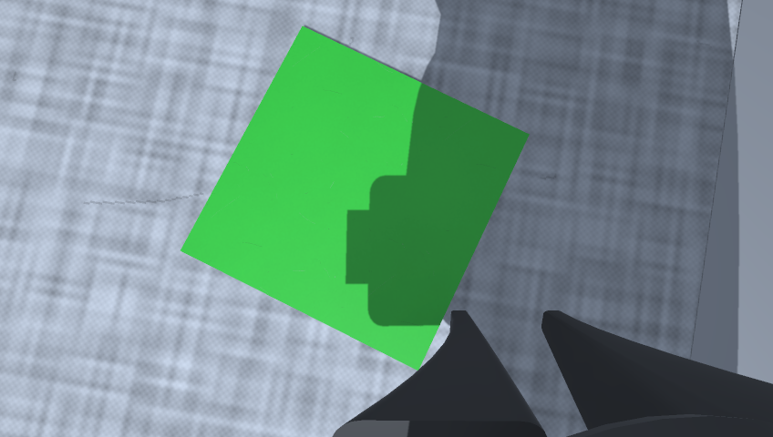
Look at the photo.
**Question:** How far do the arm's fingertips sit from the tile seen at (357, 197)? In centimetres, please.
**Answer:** 5.6 cm

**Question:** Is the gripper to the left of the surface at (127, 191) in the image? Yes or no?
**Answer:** no

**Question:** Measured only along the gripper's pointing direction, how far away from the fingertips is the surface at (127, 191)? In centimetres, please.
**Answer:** 2.1 cm

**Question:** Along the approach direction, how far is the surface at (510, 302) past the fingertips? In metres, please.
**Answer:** 0.009 m

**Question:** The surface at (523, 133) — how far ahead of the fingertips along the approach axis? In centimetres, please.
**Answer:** 2.7 cm

